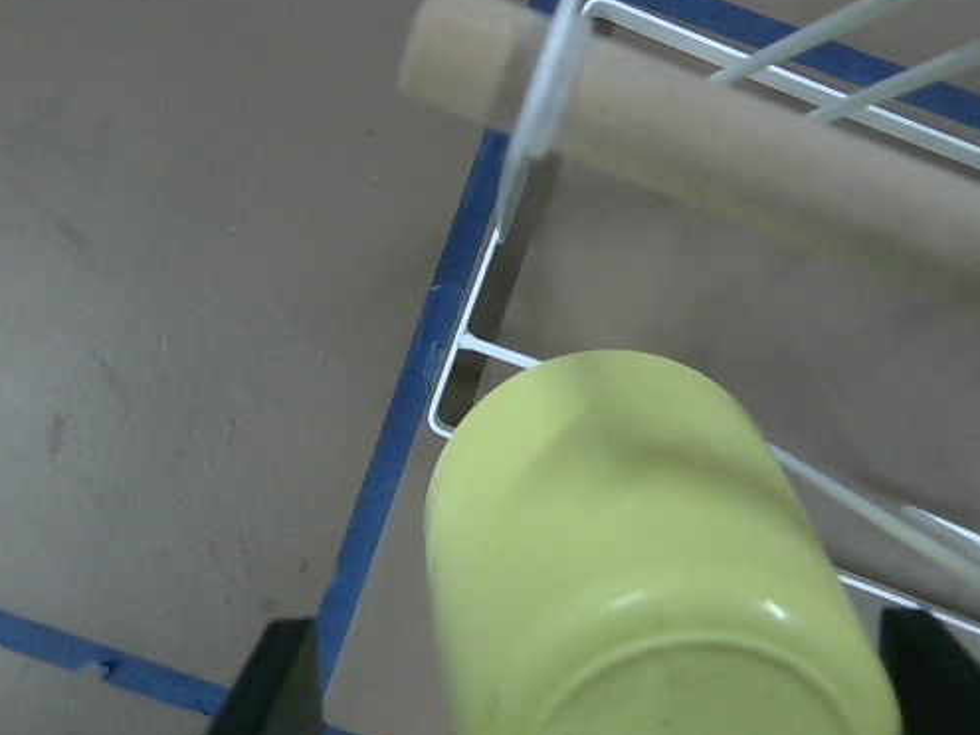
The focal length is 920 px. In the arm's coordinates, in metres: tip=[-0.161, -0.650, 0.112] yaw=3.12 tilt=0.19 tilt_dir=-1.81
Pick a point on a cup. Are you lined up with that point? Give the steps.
Cup: pixel (650, 601)
Spot straight below the gripper: (592, 634)
Error right in the image ≈ 0.002 m
Error up in the image ≈ 0.019 m
Image right, in the arm's axes = (cos(yaw), sin(yaw)) = (cos(3.12), sin(3.12)) = (-1.000, 0.022)
Image up, in the arm's axes = (-sin(yaw), cos(yaw)) = (-0.022, -1.000)
Move = error right × image right + error up × image up = 0.002 × (-1.000, 0.022) + 0.019 × (-0.022, -1.000) = (-0.002, -0.019) m
Target = tip + move = (-0.161, -0.650) + (-0.002, -0.019) = (-0.163, -0.669) m
Distance to move = √((-0.002)² + (-0.019)²) = 0.019 m
Lined up (within 0.02 m)? 0.019 < 0.02, so yes
